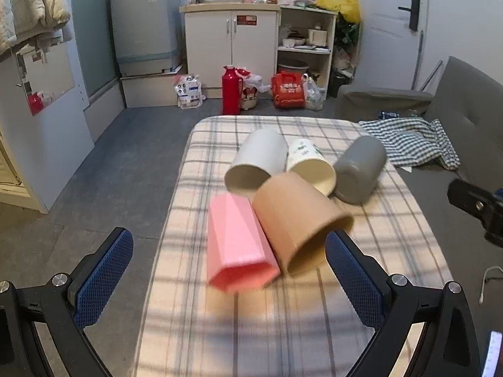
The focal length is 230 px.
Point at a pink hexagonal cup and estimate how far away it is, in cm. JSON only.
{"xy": [242, 262], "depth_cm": 18.6}
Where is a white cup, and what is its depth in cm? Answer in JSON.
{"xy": [305, 159], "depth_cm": 28.8}
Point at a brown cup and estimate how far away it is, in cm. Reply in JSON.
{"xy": [297, 218], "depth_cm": 20.5}
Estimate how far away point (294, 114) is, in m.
1.678
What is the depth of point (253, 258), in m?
0.188
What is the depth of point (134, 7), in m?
1.352
